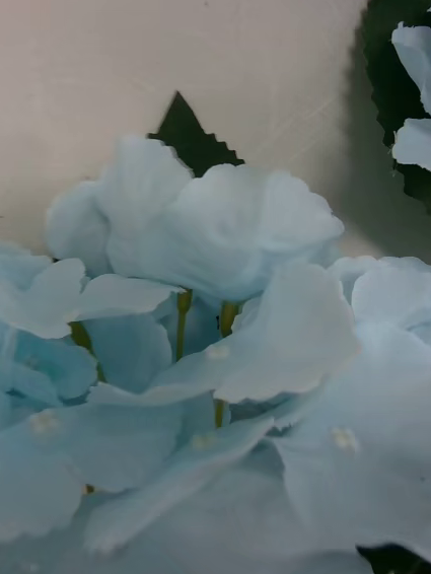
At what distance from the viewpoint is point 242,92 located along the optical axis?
0.11 metres

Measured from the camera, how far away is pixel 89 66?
3.89 inches

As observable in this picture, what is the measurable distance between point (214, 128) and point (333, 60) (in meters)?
0.04

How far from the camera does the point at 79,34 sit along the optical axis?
9.6cm

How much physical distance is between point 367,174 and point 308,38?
4.6 cm

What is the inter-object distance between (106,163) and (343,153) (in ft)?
0.24

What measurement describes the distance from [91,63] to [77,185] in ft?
0.10

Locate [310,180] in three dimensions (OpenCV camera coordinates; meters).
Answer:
(0.030, -0.034, 0.128)

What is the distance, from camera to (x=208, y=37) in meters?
0.10

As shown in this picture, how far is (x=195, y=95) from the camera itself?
0.11m

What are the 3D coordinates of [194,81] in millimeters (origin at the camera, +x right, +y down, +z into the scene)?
(-6, -56, 107)

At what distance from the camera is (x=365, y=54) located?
114mm

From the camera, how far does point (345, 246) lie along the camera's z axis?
14.1cm

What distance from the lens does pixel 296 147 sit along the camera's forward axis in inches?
4.82

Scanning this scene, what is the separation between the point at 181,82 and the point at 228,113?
0.02 metres

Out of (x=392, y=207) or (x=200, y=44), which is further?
(x=392, y=207)

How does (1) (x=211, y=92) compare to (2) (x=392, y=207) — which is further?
(2) (x=392, y=207)

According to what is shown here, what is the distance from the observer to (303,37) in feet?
0.36

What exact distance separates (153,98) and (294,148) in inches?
1.76

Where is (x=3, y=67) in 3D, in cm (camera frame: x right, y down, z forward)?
(-5.1, -5.3, 9.4)
